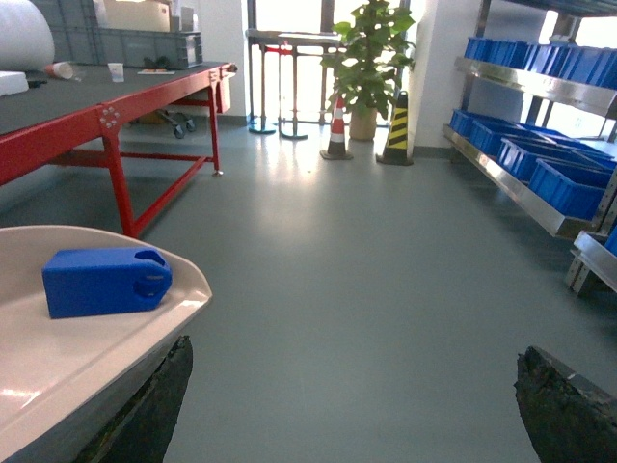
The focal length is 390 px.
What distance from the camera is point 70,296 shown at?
311 mm

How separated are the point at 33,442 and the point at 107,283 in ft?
0.438

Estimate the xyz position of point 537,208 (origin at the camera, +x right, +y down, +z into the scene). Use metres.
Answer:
(1.205, -0.174, 2.085)

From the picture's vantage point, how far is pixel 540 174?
214.0 centimetres

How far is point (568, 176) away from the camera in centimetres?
220.3

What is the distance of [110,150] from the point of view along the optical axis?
157.2 cm

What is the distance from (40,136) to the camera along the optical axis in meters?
1.163

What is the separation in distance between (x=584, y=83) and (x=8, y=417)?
89.46 inches

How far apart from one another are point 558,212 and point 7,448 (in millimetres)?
2214

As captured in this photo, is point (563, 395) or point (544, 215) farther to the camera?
point (544, 215)

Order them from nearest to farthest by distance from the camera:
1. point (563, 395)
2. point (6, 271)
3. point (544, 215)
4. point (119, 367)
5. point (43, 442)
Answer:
point (563, 395) < point (43, 442) < point (119, 367) < point (6, 271) < point (544, 215)

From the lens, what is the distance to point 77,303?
0.315 m

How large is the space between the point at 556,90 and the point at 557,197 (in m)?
0.542

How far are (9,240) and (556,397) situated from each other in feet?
1.318

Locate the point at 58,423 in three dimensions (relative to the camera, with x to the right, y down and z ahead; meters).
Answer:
(-0.148, 0.105, 0.218)

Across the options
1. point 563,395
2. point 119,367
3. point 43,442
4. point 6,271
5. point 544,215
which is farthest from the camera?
point 544,215

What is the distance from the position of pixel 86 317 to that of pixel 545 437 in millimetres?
338

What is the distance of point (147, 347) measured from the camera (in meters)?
0.280

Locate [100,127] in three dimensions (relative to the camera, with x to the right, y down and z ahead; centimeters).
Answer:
(-83.4, -43.7, 147.1)

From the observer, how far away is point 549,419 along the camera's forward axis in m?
0.084

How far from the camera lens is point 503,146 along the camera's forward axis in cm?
259.4

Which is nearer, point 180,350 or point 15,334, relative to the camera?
point 180,350

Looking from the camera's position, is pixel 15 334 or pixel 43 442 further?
pixel 15 334
